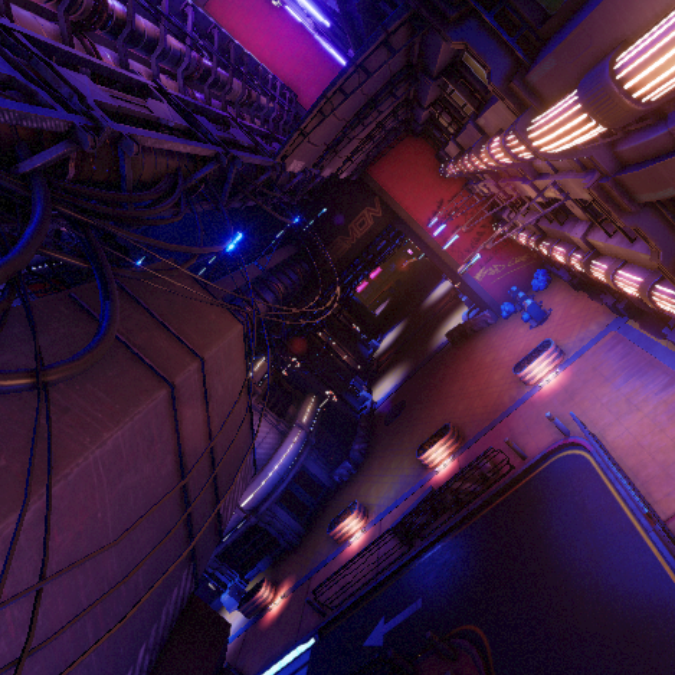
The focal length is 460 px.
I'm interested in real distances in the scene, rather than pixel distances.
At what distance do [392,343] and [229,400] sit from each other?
116 ft

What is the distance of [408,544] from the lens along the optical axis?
19.5 metres

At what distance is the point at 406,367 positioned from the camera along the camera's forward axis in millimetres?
37140

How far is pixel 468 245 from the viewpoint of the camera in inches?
1102

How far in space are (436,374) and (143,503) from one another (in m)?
24.2

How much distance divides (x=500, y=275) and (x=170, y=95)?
73.2ft

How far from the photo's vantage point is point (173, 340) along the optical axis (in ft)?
34.6

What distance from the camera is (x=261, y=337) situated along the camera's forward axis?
33.9m

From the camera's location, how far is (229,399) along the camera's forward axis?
12.6 m

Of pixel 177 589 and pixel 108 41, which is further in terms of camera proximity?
pixel 108 41

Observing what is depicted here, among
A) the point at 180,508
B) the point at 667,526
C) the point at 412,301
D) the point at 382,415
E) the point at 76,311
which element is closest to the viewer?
the point at 76,311

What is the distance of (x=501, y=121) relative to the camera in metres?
10.4

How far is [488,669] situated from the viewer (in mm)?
12823

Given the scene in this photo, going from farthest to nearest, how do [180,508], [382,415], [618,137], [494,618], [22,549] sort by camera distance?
[382,415]
[494,618]
[180,508]
[618,137]
[22,549]

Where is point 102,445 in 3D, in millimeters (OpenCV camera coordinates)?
(-3591, 1626, 7444)

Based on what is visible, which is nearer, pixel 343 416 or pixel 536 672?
pixel 536 672

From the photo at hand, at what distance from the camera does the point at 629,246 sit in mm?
10539

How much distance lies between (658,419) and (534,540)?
5.24m

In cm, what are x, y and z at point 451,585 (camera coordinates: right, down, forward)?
(389, 829, 1618)

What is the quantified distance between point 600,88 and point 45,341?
9.24 metres

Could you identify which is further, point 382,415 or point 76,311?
point 382,415

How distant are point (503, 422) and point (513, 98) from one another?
50.0ft

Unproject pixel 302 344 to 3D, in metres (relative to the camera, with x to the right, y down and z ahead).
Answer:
(-2.86, 0.47, 39.81)
